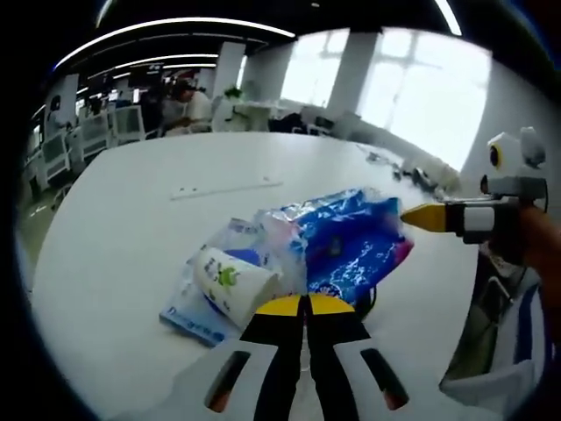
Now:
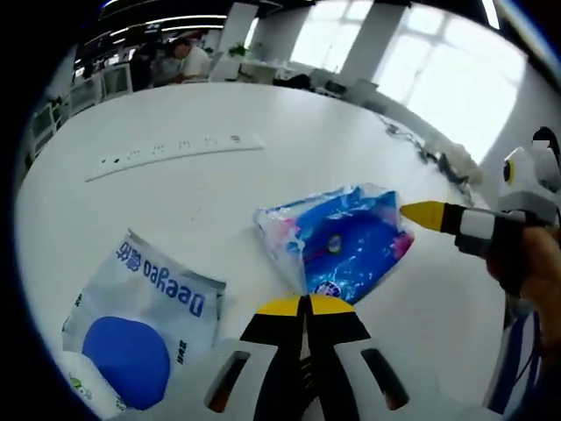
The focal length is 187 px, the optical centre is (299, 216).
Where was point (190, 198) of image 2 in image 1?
[255, 208]
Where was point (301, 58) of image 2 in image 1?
[291, 94]
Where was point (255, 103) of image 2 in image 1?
[268, 152]
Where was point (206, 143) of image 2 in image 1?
[250, 181]
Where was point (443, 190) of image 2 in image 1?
[412, 198]
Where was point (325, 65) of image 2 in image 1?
[313, 100]
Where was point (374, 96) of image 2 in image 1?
[360, 125]
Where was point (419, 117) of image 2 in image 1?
[401, 139]
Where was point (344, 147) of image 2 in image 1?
[331, 179]
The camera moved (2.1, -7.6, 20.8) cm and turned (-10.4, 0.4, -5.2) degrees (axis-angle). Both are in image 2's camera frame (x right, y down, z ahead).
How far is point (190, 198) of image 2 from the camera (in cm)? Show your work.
In image 1: (255, 208)
Lens distortion: too large to triangulate
Depth by eye: about 16.8 cm
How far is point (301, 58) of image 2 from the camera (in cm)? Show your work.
In image 1: (291, 94)
Lens distortion: too large to triangulate
Depth by eye: about 284.2 cm
